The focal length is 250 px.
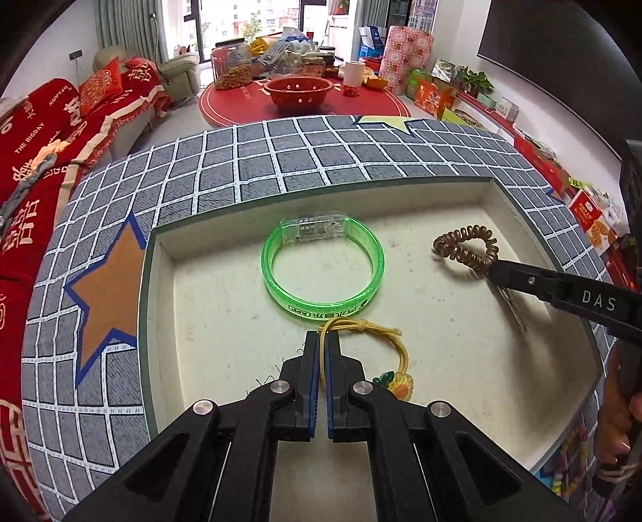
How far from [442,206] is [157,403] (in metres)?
0.243

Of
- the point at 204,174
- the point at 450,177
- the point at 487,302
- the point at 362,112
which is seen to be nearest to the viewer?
the point at 487,302

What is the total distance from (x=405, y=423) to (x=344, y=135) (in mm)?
289

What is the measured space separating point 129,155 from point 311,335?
1.159 ft

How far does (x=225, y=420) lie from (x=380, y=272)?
0.113 meters

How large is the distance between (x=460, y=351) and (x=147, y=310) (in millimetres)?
182

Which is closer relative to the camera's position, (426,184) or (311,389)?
(311,389)

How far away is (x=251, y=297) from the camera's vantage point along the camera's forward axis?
14.5 cm

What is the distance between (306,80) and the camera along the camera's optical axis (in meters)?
0.558

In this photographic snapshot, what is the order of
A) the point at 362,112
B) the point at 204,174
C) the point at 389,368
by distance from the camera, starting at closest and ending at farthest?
1. the point at 389,368
2. the point at 204,174
3. the point at 362,112

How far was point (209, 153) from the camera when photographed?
23.4 centimetres

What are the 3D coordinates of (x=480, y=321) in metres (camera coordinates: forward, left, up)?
(0.143, -0.107, -0.032)

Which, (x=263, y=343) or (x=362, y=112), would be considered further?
(x=362, y=112)

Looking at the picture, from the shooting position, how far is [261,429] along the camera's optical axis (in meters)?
0.058

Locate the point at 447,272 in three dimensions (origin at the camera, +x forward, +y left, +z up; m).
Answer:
(0.162, -0.088, 0.002)

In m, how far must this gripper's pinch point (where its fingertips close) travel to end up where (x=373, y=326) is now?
0.029

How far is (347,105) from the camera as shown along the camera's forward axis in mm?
595

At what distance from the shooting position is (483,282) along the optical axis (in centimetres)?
15.9

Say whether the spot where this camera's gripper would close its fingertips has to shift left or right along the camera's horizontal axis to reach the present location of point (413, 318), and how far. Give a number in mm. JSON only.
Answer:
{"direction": "right", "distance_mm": 55}

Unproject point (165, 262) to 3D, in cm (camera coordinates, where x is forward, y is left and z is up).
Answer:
(14.0, 10.5, 0.8)

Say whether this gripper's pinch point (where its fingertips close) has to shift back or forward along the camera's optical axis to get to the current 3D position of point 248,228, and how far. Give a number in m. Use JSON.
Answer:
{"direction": "forward", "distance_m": 0.022}

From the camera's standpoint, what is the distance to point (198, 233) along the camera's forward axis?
143mm

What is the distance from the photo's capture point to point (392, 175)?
0.221 m

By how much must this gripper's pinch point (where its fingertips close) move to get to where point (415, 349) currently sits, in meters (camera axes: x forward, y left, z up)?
(0.002, -0.053, -0.008)

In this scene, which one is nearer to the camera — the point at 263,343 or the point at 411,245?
the point at 263,343

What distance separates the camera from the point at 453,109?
1558 millimetres

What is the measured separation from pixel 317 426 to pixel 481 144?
0.434 meters
